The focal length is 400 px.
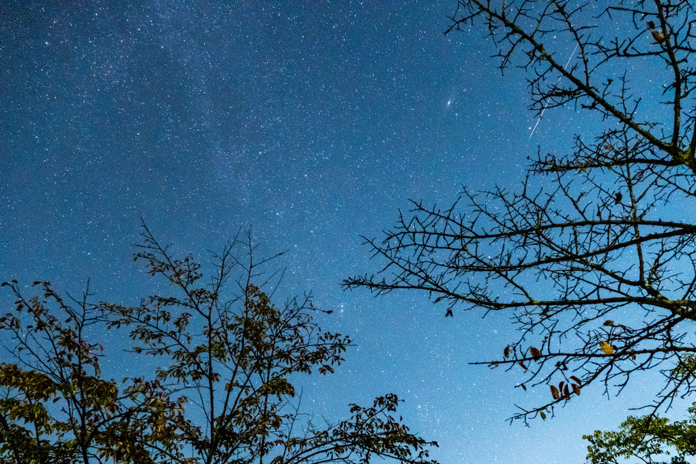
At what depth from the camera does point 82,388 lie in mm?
3924

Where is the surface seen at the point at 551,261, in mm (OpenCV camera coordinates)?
(1385, 197, 2736)

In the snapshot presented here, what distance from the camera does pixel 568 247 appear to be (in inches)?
111

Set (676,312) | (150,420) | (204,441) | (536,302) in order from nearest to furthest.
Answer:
1. (676,312)
2. (536,302)
3. (150,420)
4. (204,441)

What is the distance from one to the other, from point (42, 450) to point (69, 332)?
3.78 ft

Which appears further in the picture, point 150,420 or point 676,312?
point 150,420

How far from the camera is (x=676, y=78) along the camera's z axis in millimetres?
2729

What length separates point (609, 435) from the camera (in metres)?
9.95

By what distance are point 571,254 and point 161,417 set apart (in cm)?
357

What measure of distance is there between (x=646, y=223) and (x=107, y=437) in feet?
15.4

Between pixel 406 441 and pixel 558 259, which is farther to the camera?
pixel 406 441

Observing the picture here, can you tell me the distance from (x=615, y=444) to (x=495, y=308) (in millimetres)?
9936

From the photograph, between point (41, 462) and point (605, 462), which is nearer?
point (41, 462)

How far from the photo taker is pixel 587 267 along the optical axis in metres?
3.10

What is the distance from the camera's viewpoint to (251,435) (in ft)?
15.8

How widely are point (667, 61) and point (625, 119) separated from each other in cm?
41

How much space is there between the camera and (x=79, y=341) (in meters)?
4.20

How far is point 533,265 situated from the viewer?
9.02 ft

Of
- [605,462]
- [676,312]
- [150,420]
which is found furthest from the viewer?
[605,462]

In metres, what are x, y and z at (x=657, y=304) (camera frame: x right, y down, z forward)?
(1.96, 0.46, 2.54)

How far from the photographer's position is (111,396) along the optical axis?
3.79 m

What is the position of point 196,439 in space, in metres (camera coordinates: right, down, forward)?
(-1.79, 2.46, 4.76)

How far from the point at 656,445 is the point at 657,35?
11.3 metres
